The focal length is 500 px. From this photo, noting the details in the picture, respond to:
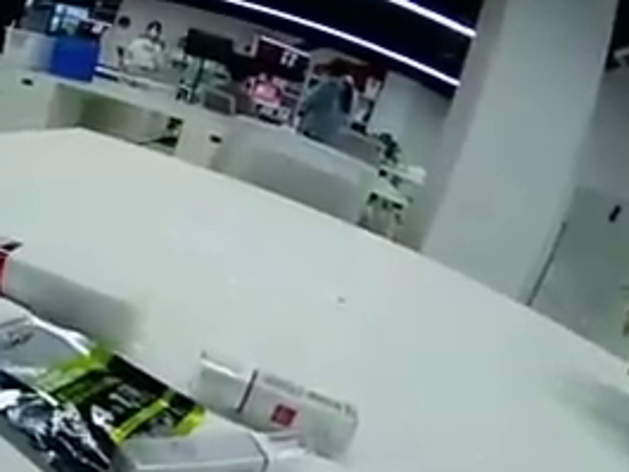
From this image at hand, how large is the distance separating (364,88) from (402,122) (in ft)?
1.740

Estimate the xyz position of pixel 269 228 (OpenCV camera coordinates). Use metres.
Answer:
(-0.077, -0.012, 0.857)

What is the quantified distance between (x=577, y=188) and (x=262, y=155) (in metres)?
2.710

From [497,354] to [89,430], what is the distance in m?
0.641

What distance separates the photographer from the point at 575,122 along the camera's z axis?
8.223ft

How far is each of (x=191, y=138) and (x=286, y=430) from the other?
2327 millimetres

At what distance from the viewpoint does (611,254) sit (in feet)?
8.679

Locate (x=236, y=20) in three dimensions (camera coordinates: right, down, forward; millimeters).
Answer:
(-745, -2409, 5151)

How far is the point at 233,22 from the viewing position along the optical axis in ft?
16.819

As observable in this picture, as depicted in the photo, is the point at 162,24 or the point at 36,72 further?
the point at 162,24

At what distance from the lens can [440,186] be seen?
2.785m

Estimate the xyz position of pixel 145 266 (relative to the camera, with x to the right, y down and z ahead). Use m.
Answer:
(-0.177, 0.032, 0.506)

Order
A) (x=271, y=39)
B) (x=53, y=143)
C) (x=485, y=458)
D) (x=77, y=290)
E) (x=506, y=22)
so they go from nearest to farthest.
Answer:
1. (x=77, y=290)
2. (x=485, y=458)
3. (x=53, y=143)
4. (x=506, y=22)
5. (x=271, y=39)

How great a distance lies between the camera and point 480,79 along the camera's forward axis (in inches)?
102.56

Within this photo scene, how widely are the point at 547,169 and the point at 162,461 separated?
2.803 meters

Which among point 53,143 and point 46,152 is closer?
point 46,152

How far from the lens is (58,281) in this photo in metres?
0.338

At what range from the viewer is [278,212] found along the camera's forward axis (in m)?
1.014

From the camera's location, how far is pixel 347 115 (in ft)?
14.059

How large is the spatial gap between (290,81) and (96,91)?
274.6cm

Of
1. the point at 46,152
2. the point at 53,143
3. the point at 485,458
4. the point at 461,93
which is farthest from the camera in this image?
the point at 461,93

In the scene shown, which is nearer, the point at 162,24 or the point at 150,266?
the point at 150,266

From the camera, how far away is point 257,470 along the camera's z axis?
10.09 inches
